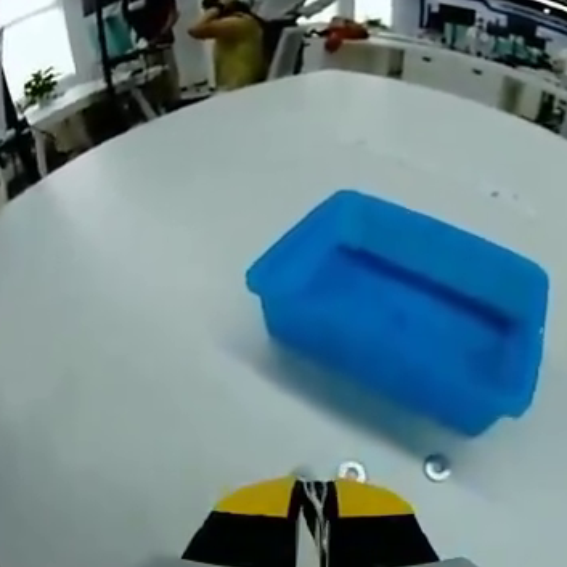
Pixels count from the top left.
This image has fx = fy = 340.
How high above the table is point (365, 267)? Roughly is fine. 0 inches
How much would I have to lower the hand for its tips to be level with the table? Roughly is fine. 2 inches
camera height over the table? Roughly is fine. 7 inches
